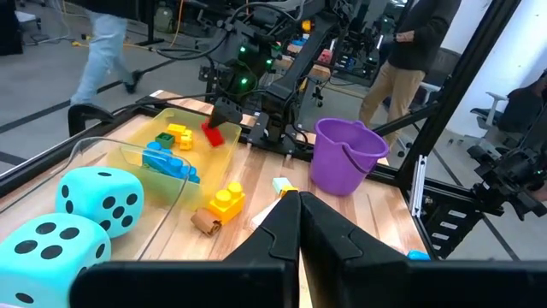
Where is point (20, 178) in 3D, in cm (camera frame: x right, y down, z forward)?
(-40.8, 3.5, 43.8)

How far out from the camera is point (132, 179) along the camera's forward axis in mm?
388

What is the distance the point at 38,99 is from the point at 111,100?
21.03 inches

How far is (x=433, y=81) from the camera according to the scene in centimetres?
292.1

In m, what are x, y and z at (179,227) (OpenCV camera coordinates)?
(-0.157, 0.115, 0.451)

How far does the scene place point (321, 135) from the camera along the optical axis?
577 millimetres

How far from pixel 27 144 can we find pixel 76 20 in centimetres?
366.2

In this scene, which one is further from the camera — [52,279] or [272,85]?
[272,85]

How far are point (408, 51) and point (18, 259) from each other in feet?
7.269

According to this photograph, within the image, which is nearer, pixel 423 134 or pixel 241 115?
pixel 241 115

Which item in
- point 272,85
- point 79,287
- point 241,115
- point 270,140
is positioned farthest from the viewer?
point 270,140

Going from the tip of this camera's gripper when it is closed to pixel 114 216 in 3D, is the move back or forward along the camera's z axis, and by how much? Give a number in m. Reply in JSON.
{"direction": "forward", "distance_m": 0.252}

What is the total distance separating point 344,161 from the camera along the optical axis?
1.853ft

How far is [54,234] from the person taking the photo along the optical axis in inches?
11.43

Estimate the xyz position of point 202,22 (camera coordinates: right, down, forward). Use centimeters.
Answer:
(-120.1, -222.7, 458.3)

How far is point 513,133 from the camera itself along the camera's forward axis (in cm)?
328.2

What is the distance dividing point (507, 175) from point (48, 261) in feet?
2.960

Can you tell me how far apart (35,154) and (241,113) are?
188.5 cm

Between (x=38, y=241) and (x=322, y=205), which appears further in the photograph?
(x=38, y=241)

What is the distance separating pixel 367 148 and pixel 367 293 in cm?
63.8

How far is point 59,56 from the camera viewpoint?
3.183 metres

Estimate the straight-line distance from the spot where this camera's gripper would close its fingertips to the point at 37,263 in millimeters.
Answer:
294

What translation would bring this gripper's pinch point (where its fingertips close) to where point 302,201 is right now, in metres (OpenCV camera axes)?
(-0.001, -0.004, -0.015)

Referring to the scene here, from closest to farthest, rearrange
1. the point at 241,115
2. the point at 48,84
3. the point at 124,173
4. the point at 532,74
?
the point at 124,173
the point at 241,115
the point at 48,84
the point at 532,74

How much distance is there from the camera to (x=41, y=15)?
4.089m

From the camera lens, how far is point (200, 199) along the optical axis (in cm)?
47.1

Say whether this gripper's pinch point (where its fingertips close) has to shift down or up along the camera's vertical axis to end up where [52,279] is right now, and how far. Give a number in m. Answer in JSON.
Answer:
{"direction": "down", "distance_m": 0.097}
